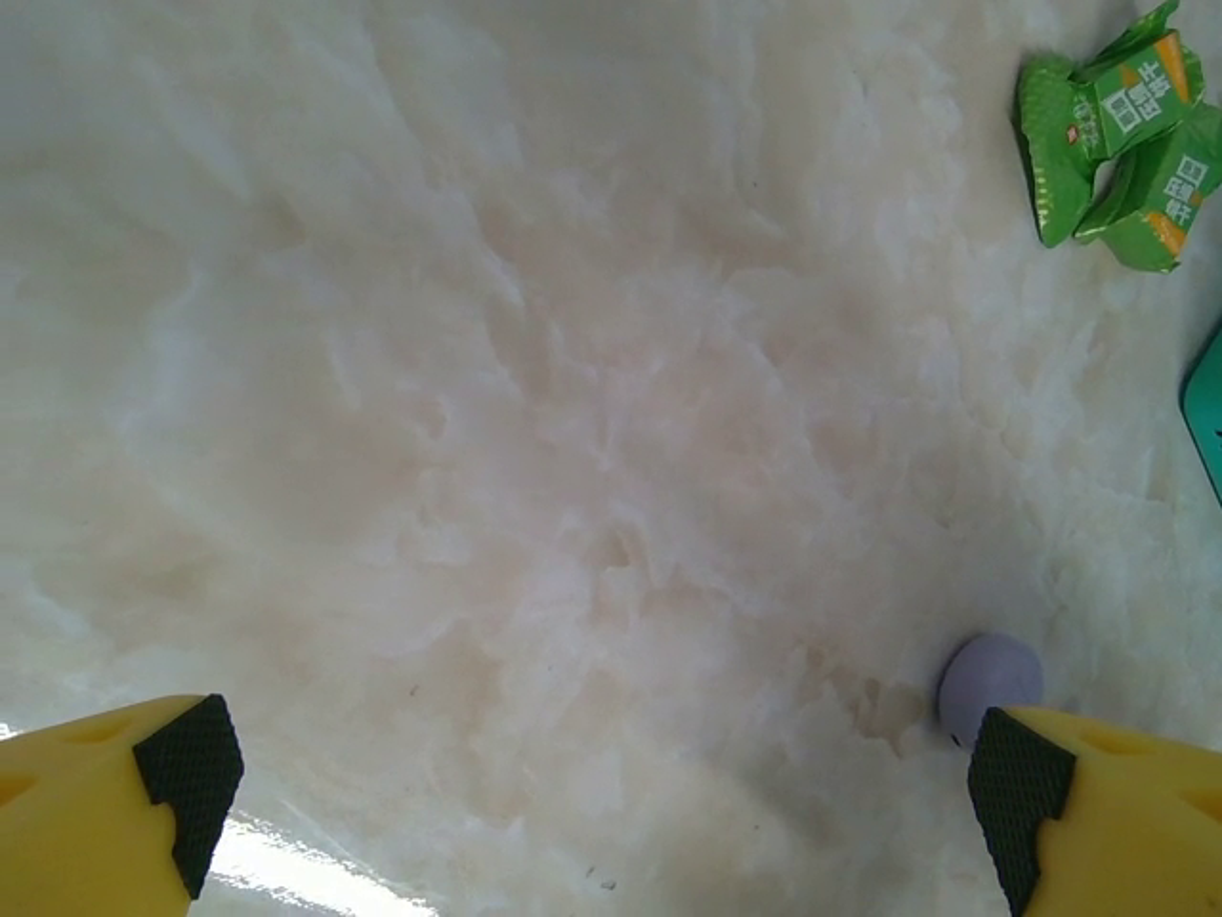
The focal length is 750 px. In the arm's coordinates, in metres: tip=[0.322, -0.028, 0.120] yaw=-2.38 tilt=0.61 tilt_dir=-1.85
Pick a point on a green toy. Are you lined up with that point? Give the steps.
Green toy: at (1116, 134)
Spot straight below the gripper: (379, 543)
Gap right in the image ~ 0.265 m
Gap up in the image ~ 0.126 m
Image right, in the arm's axes = (cos(yaw), sin(yaw)) = (cos(-2.38), sin(-2.38)) = (-0.724, -0.690)
Image up, in the arm's axes = (-sin(yaw), cos(yaw)) = (0.690, -0.724)
Move = gap right * image right + gap up * image up = 0.265 * (-0.724, -0.690) + 0.126 * (0.690, -0.724) = (-0.105, -0.274) m
New position = tip + move = (0.322, -0.028) + (-0.105, -0.274) = (0.217, -0.302) m
Distance to move = sqrt((-0.105)**2 + (-0.274)**2) = 0.293 m
Lined up (within 0.02 m)? 0.293 >= 0.02, so no
